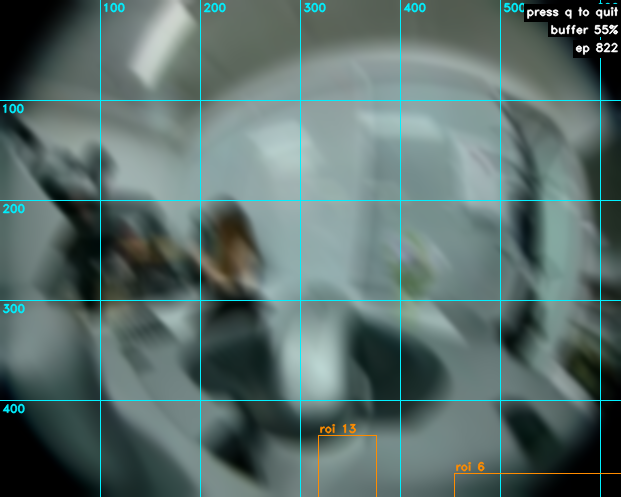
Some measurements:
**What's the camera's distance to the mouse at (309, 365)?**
0.063 meters

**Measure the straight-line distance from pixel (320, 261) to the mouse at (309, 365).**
0.775 meters

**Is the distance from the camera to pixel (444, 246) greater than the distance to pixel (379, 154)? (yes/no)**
no

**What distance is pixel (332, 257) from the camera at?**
0.805 meters

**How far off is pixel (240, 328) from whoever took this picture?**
0.067 meters

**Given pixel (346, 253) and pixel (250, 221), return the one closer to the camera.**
pixel (346, 253)

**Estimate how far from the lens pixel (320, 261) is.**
0.836 meters

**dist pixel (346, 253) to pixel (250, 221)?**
0.745 meters

